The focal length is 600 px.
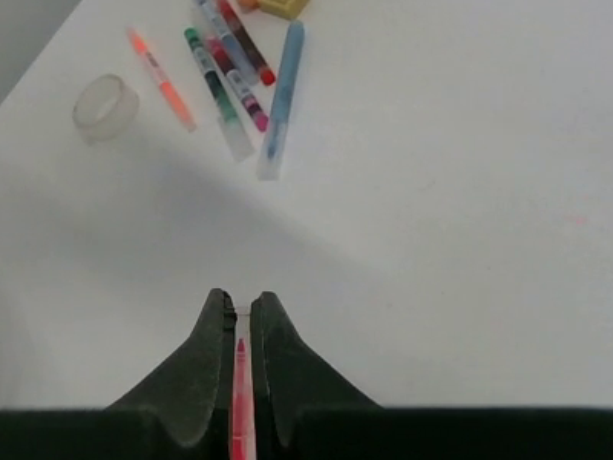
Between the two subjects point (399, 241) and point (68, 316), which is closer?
point (399, 241)

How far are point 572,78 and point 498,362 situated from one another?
0.485 feet

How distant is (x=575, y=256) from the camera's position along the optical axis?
0.28m

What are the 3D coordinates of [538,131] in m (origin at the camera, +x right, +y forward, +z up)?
(0.114, 0.306, 0.049)

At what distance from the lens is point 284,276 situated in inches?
13.09

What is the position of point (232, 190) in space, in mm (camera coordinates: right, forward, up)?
(-47, 375, 25)

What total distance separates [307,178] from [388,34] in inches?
4.17

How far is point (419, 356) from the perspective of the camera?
0.28 metres

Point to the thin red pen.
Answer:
(241,381)

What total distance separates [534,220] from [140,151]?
27.0cm

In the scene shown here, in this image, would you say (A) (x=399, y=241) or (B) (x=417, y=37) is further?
(B) (x=417, y=37)

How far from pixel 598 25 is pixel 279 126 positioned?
18.0 cm

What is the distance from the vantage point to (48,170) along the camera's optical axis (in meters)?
0.47

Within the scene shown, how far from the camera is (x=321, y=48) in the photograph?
39.3cm

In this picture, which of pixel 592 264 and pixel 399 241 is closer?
pixel 592 264

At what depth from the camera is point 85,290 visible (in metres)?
0.39

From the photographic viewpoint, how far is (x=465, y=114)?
328 mm

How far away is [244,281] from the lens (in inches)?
13.46
